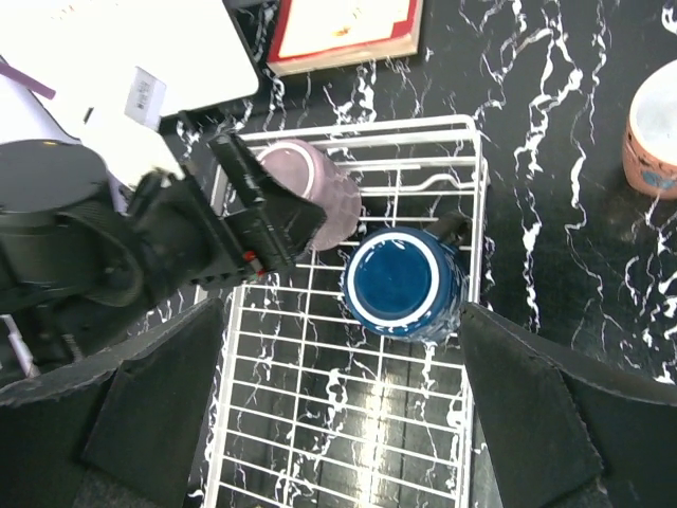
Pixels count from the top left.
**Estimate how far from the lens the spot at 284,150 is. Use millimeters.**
369 millimetres.

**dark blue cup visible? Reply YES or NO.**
YES.

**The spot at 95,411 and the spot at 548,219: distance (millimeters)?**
399 millimetres.

